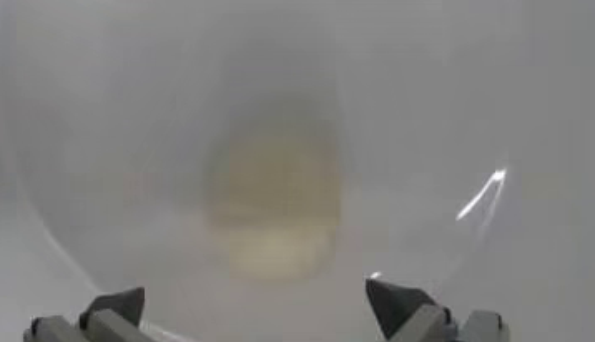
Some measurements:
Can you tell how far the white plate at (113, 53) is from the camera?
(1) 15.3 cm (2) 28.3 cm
2
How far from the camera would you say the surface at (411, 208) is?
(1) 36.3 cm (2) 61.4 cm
1
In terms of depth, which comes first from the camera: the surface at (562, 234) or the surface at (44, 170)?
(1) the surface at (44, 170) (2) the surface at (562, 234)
1
